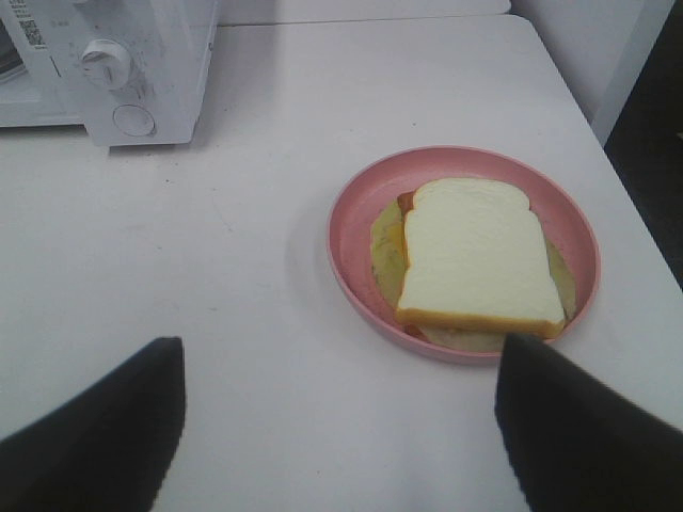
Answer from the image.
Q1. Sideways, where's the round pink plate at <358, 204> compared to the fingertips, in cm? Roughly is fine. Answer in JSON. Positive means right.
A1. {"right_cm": 2}

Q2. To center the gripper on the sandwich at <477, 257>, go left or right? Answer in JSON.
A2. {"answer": "right"}

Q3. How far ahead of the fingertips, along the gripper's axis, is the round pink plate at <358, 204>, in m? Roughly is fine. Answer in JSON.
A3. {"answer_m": 0.34}

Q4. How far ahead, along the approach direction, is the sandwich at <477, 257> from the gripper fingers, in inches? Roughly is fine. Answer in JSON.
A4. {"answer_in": 10}

